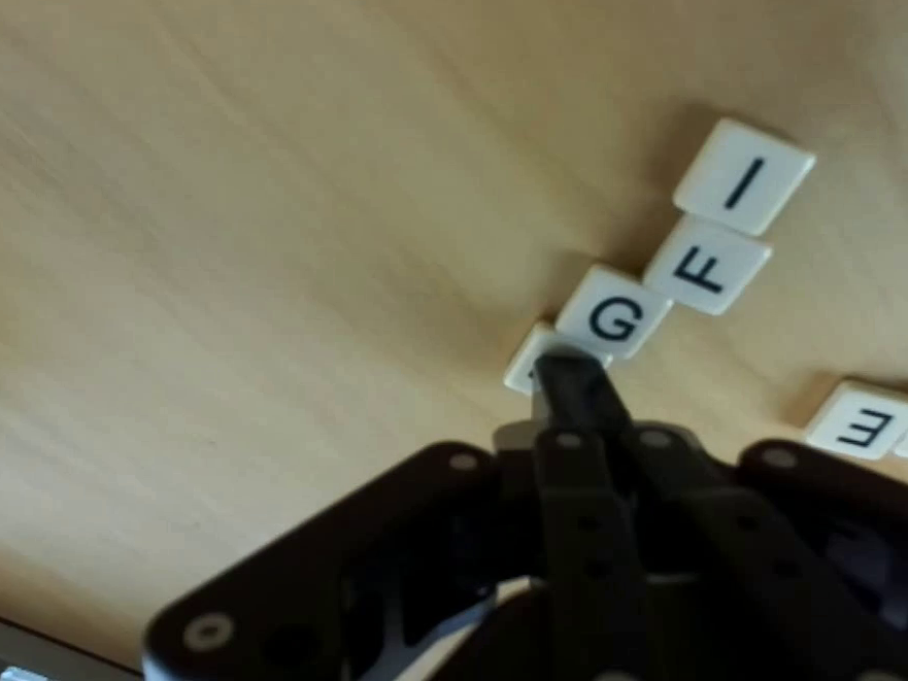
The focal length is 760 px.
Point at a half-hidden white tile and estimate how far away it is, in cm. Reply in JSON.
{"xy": [865, 416], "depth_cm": 17.1}
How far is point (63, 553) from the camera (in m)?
0.240
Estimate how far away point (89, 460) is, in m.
0.210
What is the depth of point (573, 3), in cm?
12.6
